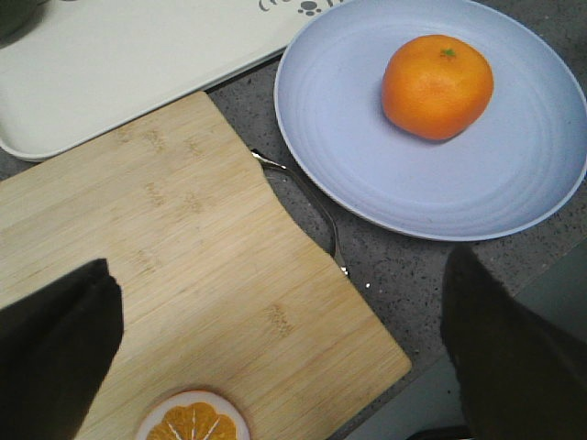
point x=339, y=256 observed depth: 29.0 cm
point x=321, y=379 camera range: 24.6 cm
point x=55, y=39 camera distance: 37.3 cm
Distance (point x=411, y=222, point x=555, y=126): 13.7 cm
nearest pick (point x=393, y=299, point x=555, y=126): point x=393, y=299
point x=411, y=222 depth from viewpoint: 29.6 cm
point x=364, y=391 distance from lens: 24.4 cm
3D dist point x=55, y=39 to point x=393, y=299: 33.5 cm
